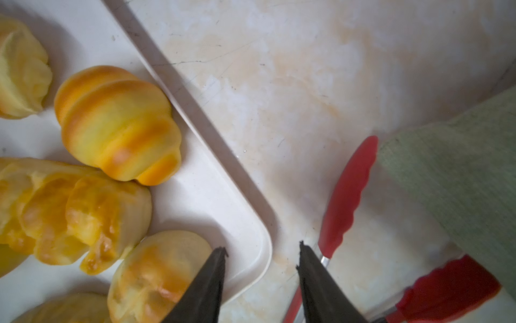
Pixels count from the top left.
Question: With respect to the gripper, is the tray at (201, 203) located on the left or on the right?
Answer: Left

Question: Is the tray still farther away than 10 centimetres along the line the tool tip is pointing?
Answer: Nope

Question: How far must the fingertips go to be at the round brown bun at (158, 269)? A rough figure will do. Spell it out.
Answer: Eight centimetres

